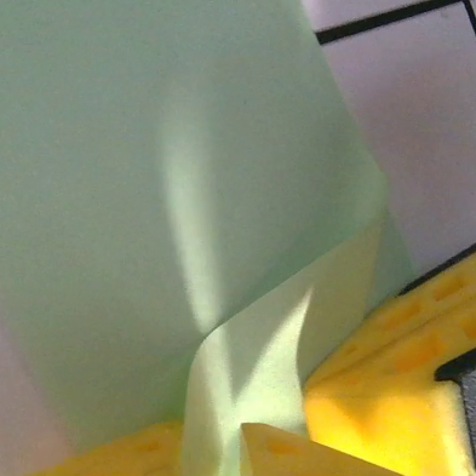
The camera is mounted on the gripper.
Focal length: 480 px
- In the robot's wrist image, does the tool tip move up or down to aim at the paper near (142,150)?
- up
- Report the distance the paper near (142,150) lies ahead of the fingertips along the gripper's heading. Answer in centimeters.
- 3.0cm
- My fingers vs the paper near (142,150): how far apart, left to right? Answer in centimeters.
- 1.5cm to the left
